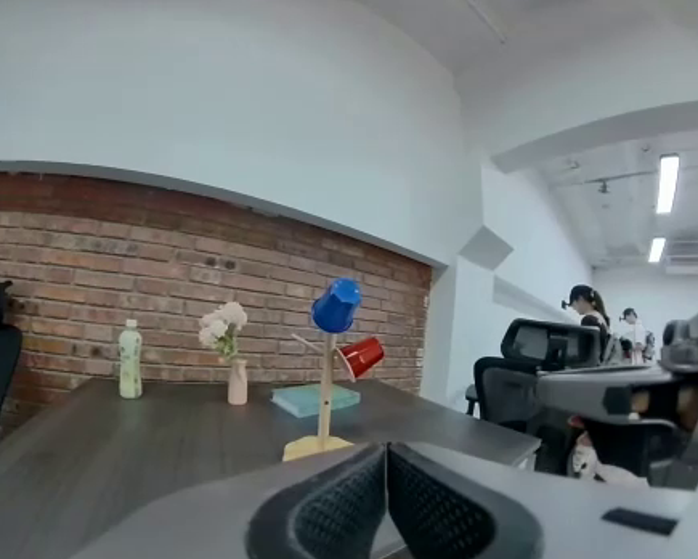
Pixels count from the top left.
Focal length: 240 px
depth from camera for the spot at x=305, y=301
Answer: 1.032 meters
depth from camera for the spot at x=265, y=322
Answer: 0.940 meters
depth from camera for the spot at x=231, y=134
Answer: 0.815 meters
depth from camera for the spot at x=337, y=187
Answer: 1.005 meters
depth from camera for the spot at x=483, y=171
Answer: 1.237 meters
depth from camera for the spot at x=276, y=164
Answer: 0.889 meters
